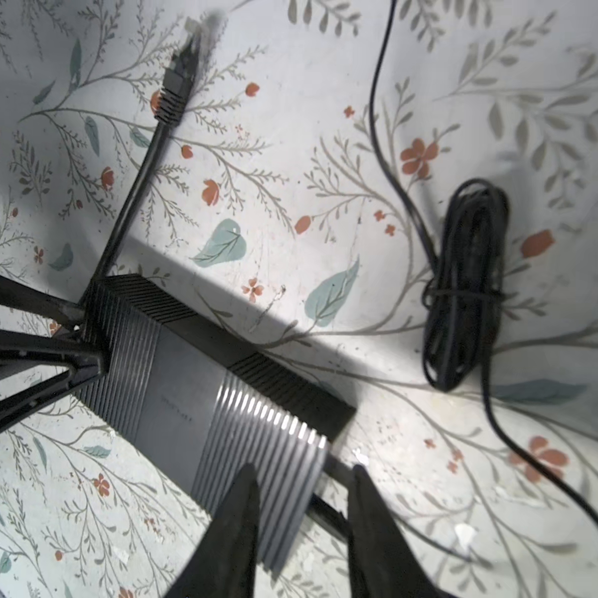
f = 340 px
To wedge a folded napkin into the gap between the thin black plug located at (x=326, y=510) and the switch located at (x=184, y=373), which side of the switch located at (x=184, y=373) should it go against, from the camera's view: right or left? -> right
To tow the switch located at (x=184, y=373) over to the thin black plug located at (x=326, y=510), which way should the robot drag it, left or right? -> right
